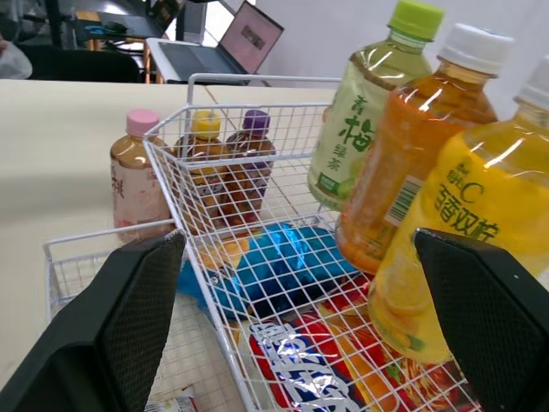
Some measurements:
Of pixel (192, 250) and pixel (503, 185), which one is farther from the camera? Answer in a sentence.
Comparing pixel (503, 185) with pixel (192, 250), the object at greater depth is pixel (192, 250).
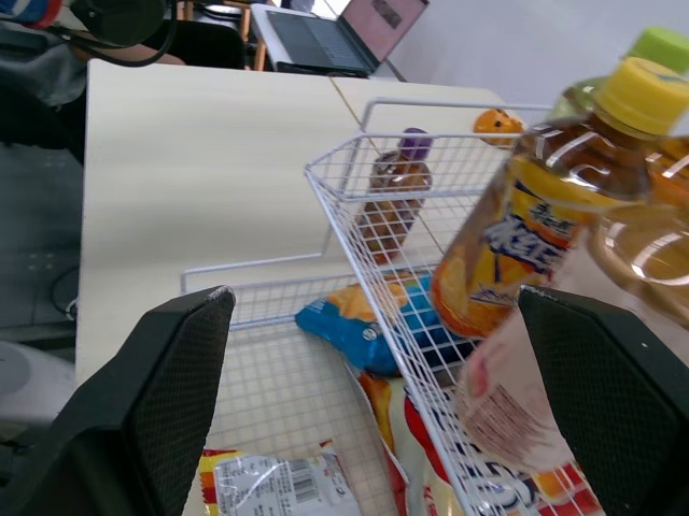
Of pixel (433, 469) and pixel (422, 151), which one is farther from the camera? Answer in a sentence.
Comparing pixel (422, 151) with pixel (433, 469), the object at greater depth is pixel (422, 151).
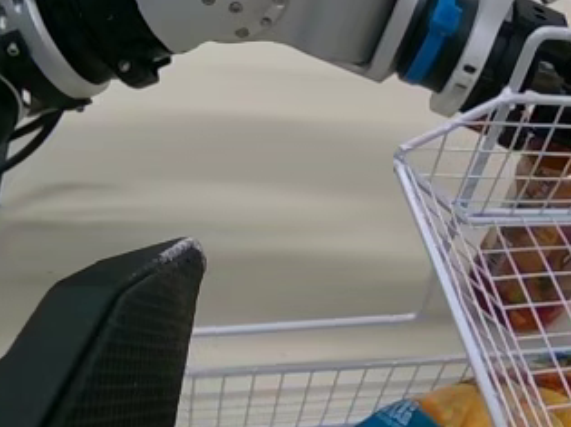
Of pixel (387, 409) and pixel (294, 210), which one is farther from the camera? Answer in a sentence.
Comparing pixel (294, 210) with pixel (387, 409), the object at greater depth is pixel (294, 210).
